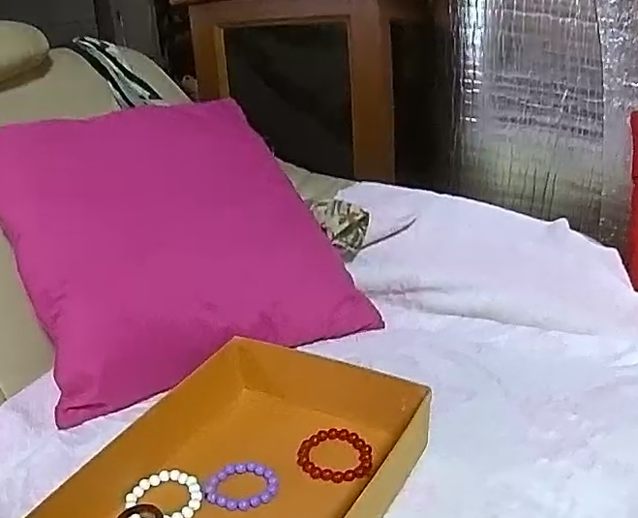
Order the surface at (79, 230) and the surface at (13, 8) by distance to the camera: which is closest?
That would be the surface at (79, 230).
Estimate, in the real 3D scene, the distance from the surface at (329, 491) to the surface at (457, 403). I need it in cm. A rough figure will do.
Somewhere around 18 centimeters.
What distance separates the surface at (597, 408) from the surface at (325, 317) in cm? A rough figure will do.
It's about 32 centimeters.
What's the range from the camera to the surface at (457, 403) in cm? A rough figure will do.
Somewhere near 57 centimeters.
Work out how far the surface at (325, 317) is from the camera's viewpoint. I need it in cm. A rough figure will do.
Depth: 69 centimeters.
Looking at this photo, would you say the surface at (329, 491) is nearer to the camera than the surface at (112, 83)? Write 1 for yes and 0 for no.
1
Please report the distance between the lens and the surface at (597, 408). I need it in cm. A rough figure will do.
Roughly 56 centimeters.
